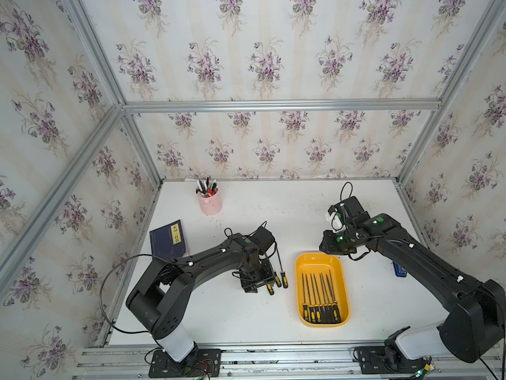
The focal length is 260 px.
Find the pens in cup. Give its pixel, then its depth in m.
(205, 189), 1.061 m
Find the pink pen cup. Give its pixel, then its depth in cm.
(212, 205), 103.8 cm
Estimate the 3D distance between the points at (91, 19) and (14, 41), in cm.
26.5
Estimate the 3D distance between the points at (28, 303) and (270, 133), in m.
0.915
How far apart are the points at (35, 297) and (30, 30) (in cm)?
64.4
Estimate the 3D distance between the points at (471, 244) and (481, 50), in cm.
62.4
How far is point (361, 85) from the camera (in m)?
0.945
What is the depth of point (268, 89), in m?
0.950
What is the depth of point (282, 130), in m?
1.079
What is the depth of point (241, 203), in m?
1.144
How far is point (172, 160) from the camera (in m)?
1.183
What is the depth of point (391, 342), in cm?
66.4
